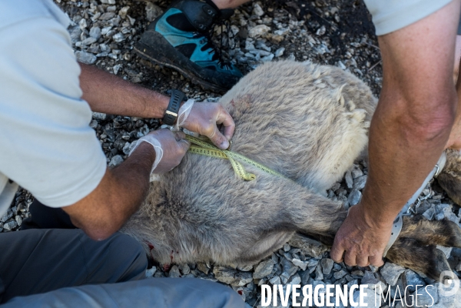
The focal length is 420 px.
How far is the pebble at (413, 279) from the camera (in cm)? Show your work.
Endpoints: (407, 269), (418, 288)
Physical span ~ 14.7 cm
Span in pixels = sqrt((418 - 407)**2 + (288 - 269)**2) = 22 px
Distance = focal length * physical span / span in pixels = 420 * 14.7 / 22 = 280.6 cm
